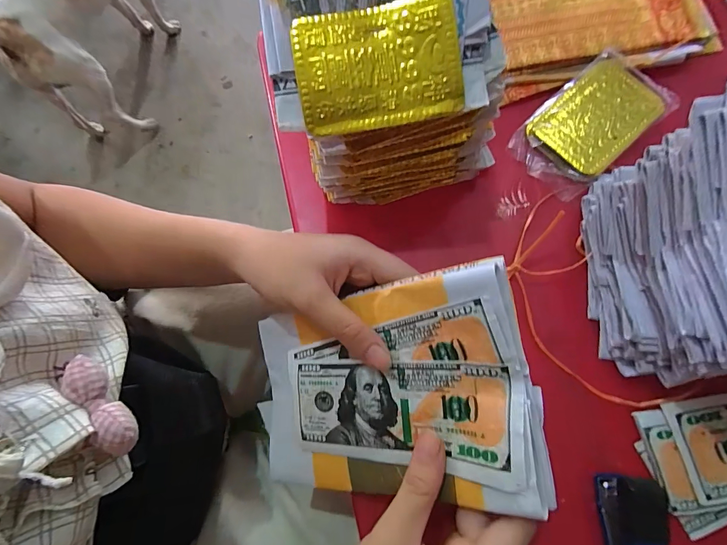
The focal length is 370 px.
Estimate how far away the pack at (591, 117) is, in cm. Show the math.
Opposite edges: (532, 176), (644, 73)
Physical size ≈ 12.5 cm
Apparent size = √((644 - 532)² + (176 - 73)²) = 152 px
Depth = focal length · physical size / apparent size = 370 · 12.5 / 152 = 30.4 cm
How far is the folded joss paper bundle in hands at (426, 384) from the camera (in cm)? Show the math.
Opposite edges: (270, 406), (544, 406)
Physical size ≈ 17.1 cm
Apparent size = 544 - 270 = 274 px
Depth = focal length · physical size / apparent size = 370 · 17.1 / 274 = 23.1 cm
